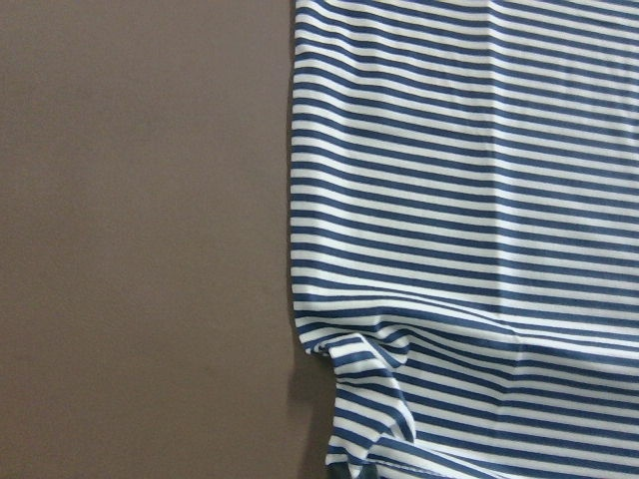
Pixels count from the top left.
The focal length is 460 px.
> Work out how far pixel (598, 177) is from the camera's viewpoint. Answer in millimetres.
200 mm
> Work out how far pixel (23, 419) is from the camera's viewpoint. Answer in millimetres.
160 mm
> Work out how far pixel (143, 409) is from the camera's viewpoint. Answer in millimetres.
165 mm
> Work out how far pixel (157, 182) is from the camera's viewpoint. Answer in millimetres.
175 mm
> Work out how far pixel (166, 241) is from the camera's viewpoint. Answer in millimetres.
173 mm
